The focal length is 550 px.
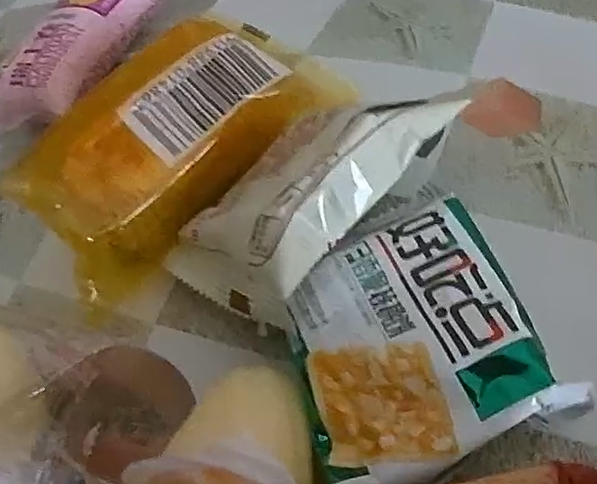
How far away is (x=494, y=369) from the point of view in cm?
10.6

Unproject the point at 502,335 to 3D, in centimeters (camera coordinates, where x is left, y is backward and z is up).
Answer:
(-4.3, -11.0, -1.9)

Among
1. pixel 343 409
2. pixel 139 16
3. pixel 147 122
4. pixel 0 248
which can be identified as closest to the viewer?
pixel 343 409

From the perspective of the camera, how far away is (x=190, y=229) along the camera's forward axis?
159mm

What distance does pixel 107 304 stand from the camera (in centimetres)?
17.1

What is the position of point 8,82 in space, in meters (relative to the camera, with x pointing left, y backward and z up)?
(0.128, -0.214, 0.076)

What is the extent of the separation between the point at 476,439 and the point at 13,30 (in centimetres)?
36.8

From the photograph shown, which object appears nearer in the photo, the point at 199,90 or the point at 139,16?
the point at 199,90

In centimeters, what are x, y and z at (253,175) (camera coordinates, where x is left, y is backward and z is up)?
(1.3, -15.8, 1.9)

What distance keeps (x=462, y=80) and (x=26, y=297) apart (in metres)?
0.18

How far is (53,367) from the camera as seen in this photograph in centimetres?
16.5

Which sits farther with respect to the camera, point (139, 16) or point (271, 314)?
point (139, 16)

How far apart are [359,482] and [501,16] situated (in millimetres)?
204

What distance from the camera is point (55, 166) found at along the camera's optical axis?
0.15m

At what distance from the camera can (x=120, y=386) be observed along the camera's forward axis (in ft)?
0.51

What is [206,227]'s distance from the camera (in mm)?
152

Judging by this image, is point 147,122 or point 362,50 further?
point 362,50

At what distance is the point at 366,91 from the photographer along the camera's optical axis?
20.2 centimetres

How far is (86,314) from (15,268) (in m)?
0.05

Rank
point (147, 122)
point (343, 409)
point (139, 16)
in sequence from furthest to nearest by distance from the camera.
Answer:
point (139, 16) → point (147, 122) → point (343, 409)

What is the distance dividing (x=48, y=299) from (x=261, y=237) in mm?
97

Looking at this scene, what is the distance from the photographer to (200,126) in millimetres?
158
